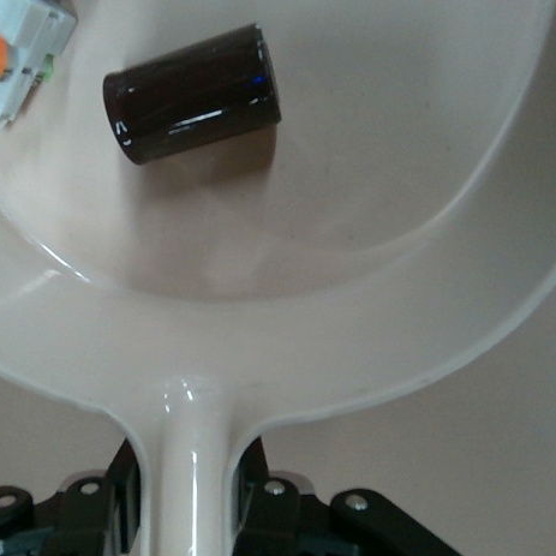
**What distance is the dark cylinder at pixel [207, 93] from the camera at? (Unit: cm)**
14.2

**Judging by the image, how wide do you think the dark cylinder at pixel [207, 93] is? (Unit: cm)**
2.9

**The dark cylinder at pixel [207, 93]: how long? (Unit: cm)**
5.3

